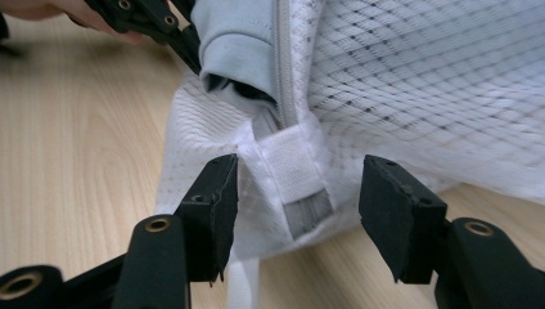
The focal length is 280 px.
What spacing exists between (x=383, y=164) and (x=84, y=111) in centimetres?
21.1

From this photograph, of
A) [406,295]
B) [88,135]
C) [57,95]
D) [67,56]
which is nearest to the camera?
[406,295]

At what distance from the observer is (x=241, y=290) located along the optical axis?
0.121 metres

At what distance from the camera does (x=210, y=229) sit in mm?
67

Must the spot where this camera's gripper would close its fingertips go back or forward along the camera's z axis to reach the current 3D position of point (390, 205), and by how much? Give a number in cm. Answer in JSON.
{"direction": "back", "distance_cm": 3.7}

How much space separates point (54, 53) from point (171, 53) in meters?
0.120

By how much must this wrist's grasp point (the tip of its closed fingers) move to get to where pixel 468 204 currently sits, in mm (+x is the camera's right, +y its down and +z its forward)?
(83, 17, 17)

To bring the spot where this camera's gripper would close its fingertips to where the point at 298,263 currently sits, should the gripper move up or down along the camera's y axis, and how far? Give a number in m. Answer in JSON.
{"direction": "down", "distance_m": 0.042}

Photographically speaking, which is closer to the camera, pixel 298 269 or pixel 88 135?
pixel 298 269

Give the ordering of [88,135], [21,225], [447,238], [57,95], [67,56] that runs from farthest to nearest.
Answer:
[67,56]
[57,95]
[88,135]
[21,225]
[447,238]

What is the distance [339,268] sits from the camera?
12.0 centimetres

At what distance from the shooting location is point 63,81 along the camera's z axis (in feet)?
0.746

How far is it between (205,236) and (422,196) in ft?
0.175

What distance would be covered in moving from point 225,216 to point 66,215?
13.0 centimetres

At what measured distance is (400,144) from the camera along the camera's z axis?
0.418ft

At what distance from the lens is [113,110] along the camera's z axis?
199 millimetres

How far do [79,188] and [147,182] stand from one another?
0.141 ft

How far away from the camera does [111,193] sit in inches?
6.25

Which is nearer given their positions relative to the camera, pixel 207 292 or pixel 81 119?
pixel 207 292

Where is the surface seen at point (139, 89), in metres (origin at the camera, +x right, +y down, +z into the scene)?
(-0.099, -0.048, 0.208)

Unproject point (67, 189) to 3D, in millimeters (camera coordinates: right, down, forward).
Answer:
(-122, 21, 165)

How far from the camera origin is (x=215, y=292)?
4.79 inches

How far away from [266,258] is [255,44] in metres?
0.098

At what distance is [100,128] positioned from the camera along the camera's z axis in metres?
0.190

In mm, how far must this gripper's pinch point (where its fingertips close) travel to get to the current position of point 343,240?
43

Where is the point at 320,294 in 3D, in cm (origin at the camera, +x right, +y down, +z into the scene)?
(2.0, 5.8, 11.6)

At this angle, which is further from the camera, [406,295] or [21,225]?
[21,225]
